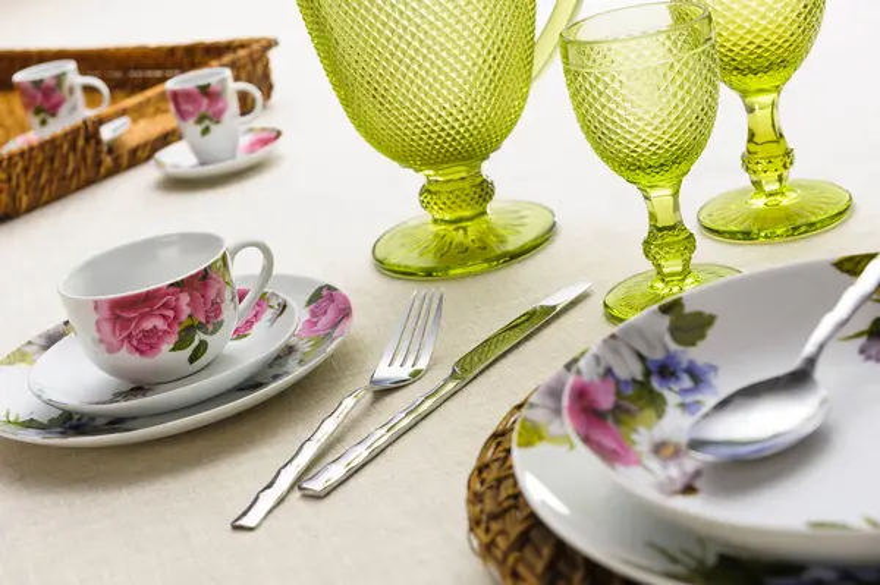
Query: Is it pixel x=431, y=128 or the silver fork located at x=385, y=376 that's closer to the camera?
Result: the silver fork located at x=385, y=376
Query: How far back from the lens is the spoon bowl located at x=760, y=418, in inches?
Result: 31.9 inches
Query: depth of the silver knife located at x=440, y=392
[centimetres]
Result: 98.9 centimetres
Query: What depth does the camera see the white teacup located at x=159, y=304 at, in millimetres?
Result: 1014 millimetres
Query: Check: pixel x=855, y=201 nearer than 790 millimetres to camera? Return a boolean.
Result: false
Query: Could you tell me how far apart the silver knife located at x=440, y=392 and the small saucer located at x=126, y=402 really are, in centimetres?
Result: 16.5 centimetres
